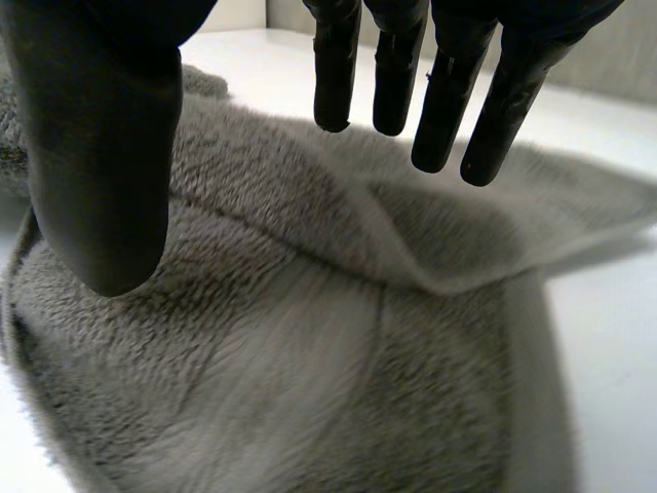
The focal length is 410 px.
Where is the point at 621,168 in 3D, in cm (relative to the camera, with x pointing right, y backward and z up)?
(26.4, -35.6, 6.6)

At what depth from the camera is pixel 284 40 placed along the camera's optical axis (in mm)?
763

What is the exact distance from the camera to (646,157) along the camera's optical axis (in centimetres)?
37.9

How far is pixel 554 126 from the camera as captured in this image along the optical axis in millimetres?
437

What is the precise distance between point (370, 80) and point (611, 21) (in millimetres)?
305

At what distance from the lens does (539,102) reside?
0.504m

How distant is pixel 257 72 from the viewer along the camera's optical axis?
0.574m

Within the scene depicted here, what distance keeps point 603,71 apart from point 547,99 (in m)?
0.086

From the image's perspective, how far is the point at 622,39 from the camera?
1.638 ft

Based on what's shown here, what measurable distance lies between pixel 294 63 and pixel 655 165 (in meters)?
0.480

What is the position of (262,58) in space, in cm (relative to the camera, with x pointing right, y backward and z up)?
(-10.0, -64.2, 29.5)

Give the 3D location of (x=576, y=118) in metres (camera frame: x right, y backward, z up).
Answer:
(0.290, -0.463, 0.144)

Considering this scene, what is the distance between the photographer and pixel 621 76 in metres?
0.514

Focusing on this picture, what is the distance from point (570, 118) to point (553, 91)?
109mm

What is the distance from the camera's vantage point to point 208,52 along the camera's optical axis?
64.1cm

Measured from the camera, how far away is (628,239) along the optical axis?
0.877ft
